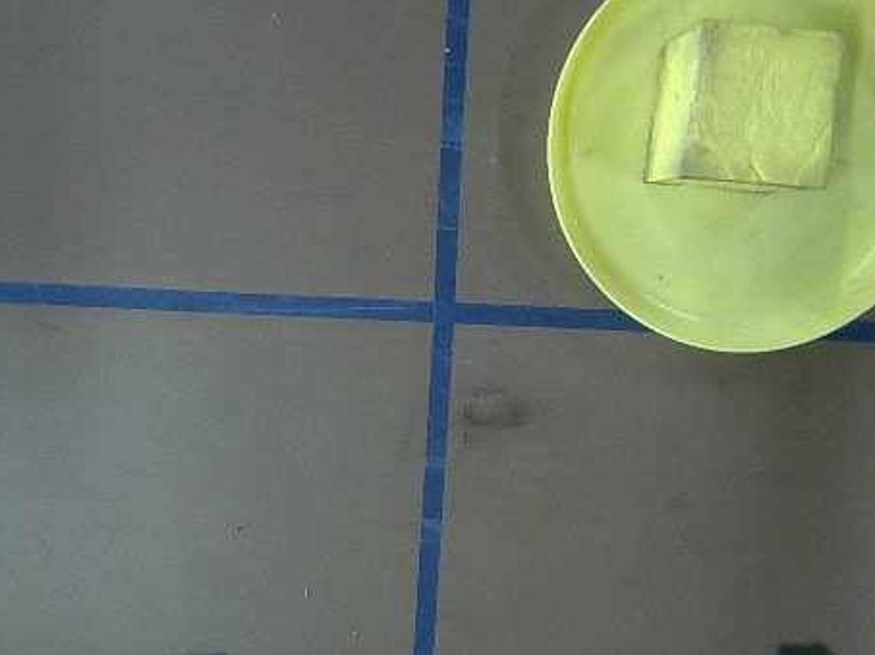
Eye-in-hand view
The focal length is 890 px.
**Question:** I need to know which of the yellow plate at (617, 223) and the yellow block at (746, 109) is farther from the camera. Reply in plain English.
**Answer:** Comparing the yellow plate at (617, 223) with the yellow block at (746, 109), the object at greater depth is the yellow plate.

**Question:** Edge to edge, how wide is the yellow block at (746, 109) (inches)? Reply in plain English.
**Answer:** From the image, the width of the yellow block at (746, 109) is estimated at 2.9 in.

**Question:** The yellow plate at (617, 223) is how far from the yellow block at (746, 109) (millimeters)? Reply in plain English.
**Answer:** The segment joining the yellow block at (746, 109) and the yellow plate at (617, 223) has a length of 82 mm.

